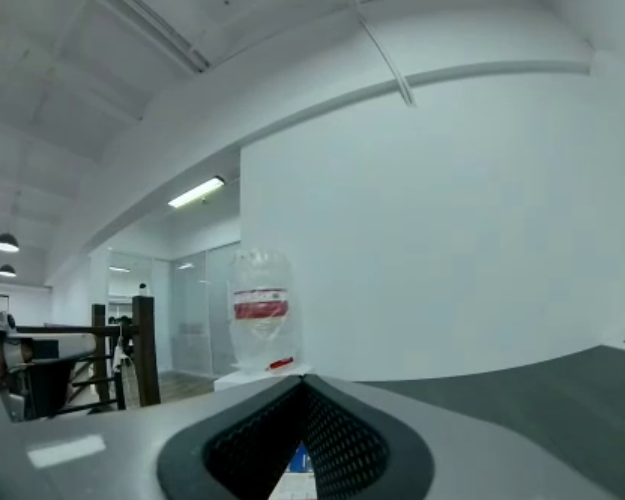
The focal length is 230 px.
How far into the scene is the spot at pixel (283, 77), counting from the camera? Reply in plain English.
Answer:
Seen from the camera, the spot at pixel (283, 77) lies at a depth of 125 centimeters.
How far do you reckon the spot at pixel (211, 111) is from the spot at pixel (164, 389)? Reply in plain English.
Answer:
The straight-line distance between the spot at pixel (211, 111) and the spot at pixel (164, 389) is 353 centimeters.
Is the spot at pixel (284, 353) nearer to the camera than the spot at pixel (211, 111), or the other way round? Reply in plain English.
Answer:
The nearer to the camera, of the spot at pixel (211, 111) and the spot at pixel (284, 353), is the spot at pixel (284, 353).
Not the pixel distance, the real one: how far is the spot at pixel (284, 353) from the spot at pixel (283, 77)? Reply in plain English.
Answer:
The Euclidean distance from the spot at pixel (284, 353) to the spot at pixel (283, 77) measures 152 centimeters.
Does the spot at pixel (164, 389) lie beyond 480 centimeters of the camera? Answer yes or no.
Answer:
no
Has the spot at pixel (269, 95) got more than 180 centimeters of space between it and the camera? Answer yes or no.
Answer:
no
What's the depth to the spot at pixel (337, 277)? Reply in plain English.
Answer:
The spot at pixel (337, 277) has a depth from the camera of 91 centimeters.
